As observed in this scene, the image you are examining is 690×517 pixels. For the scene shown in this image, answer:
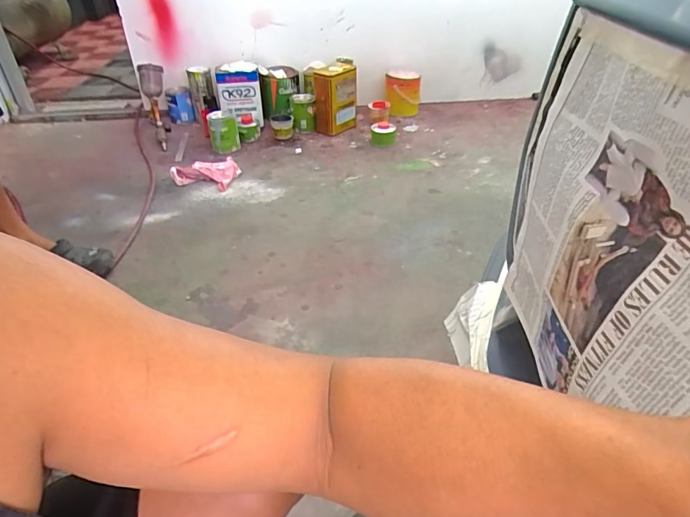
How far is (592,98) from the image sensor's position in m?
0.383

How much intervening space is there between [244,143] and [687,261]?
5.717 ft

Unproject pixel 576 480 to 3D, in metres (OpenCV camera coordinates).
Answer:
(0.094, 0.090, 0.190)

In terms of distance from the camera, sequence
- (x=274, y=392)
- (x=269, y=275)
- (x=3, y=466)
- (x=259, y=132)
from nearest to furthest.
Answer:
(x=3, y=466) → (x=274, y=392) → (x=269, y=275) → (x=259, y=132)

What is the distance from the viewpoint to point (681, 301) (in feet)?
0.934

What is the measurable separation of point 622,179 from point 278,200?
1.223 meters

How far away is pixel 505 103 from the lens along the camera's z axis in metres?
2.178

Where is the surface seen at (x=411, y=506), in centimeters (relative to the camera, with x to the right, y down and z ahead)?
(3.4, 12.6, 23.7)

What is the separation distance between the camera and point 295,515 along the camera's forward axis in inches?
27.78

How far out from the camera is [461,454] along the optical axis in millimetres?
220

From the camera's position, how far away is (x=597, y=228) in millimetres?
356

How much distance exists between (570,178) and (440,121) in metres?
1.726

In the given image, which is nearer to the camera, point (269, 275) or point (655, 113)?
point (655, 113)

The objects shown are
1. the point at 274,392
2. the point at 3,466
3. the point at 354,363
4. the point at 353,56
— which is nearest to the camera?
the point at 3,466

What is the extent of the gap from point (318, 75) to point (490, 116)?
2.561ft

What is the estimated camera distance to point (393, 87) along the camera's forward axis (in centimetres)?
200.6

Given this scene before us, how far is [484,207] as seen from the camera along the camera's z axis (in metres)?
1.457

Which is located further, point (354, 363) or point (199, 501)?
point (199, 501)

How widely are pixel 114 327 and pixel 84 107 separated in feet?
7.719

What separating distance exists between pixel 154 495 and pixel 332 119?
1716mm

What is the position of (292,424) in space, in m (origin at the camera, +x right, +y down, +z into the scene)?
(-0.028, 0.088, 0.247)

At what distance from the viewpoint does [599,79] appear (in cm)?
37.5
